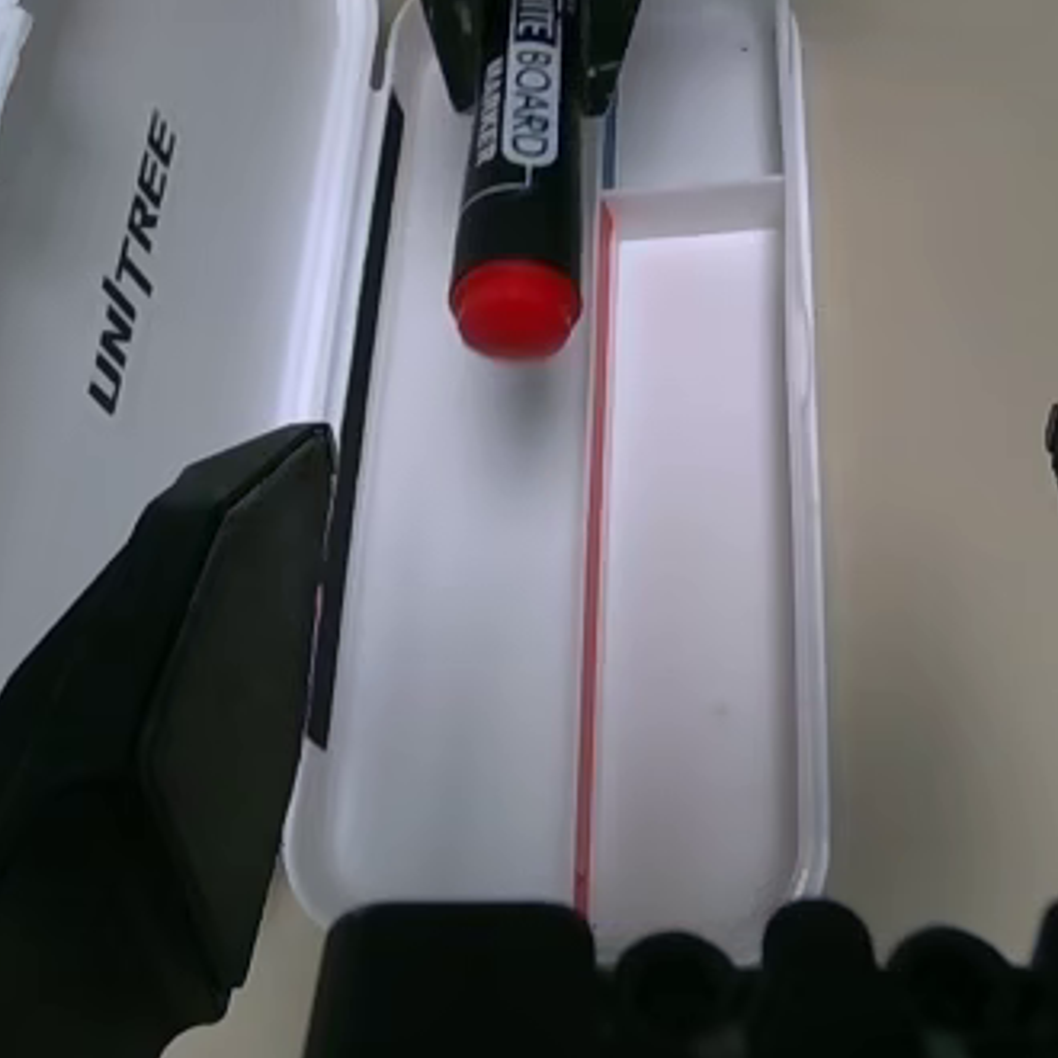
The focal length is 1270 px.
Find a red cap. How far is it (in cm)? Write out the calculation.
Position in the image: (514, 302)
Edges: (453, 310), (578, 310)
Size in the image = 578 − 453 = 125 px
Physical size ≈ 1.8 cm
Distance from the camera = focal length × physical size ÷ size in the image = 1270 × 1.8 ÷ 125 = 18.3 cm
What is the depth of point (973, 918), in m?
0.19
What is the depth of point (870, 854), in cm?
19.5
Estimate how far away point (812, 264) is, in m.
0.24
